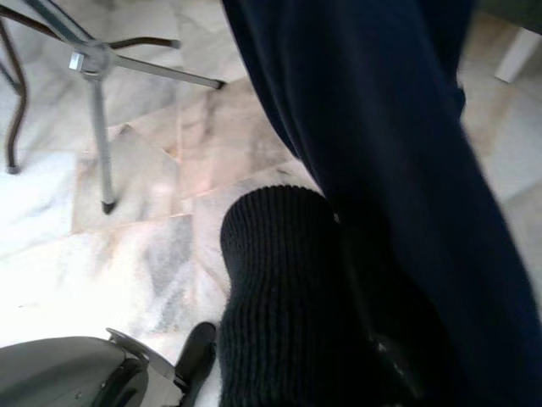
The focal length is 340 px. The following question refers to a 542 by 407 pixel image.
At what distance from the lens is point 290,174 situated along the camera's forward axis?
820mm

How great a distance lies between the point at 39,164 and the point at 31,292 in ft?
1.245

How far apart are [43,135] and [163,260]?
24.19 inches

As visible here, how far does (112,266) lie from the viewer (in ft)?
2.719

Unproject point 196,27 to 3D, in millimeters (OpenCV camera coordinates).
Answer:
(-238, -546, 1081)

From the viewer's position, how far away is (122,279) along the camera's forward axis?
31.89 inches

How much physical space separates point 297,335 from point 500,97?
964mm

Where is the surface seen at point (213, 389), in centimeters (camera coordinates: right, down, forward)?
(-11.5, 36.9, 67.4)

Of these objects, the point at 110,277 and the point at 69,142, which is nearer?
the point at 110,277

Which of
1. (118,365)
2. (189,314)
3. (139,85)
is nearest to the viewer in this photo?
(118,365)

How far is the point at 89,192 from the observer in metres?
0.931

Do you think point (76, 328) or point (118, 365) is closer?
point (118, 365)

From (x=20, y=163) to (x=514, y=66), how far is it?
1.345 metres

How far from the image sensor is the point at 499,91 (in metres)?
0.824

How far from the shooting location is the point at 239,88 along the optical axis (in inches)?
37.51

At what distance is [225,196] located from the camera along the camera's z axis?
0.833 metres

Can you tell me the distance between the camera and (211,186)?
0.854 m
